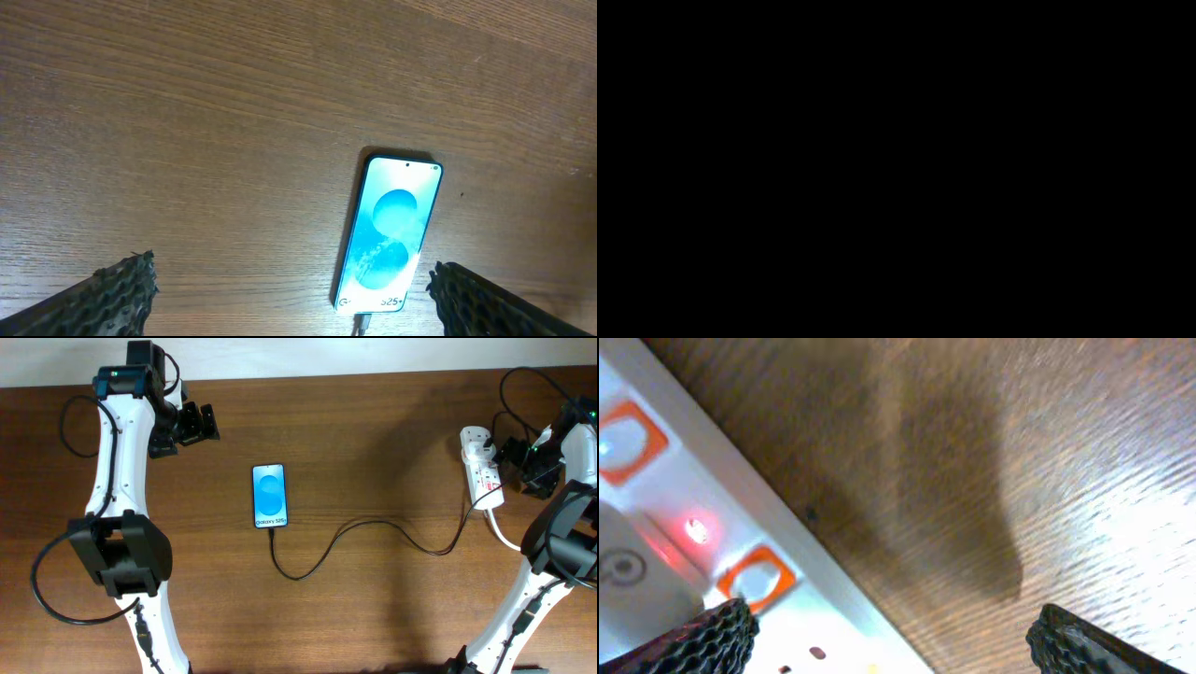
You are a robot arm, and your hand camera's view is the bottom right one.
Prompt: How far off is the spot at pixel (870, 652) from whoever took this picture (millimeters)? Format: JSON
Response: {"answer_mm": 104}

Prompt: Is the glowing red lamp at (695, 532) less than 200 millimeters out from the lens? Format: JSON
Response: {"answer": true}

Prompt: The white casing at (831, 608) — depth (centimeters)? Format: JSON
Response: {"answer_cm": 9.9}

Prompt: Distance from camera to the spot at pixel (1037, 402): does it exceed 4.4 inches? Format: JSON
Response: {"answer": false}

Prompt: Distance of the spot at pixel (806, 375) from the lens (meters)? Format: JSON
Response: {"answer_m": 0.093}

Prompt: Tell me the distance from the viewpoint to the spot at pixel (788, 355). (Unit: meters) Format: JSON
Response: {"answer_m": 0.092}

